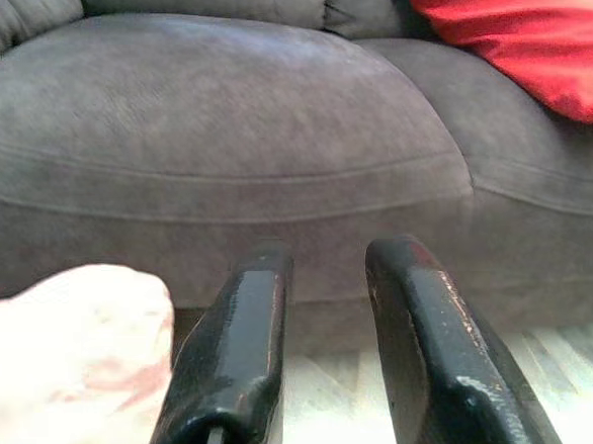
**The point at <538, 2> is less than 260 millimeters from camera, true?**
No

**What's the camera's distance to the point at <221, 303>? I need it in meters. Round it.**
0.07 meters

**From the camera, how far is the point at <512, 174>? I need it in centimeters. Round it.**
45 centimeters

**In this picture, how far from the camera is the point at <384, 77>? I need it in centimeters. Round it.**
49 centimeters

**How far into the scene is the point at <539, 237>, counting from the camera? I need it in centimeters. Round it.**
49 centimeters

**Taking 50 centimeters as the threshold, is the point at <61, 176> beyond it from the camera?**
No

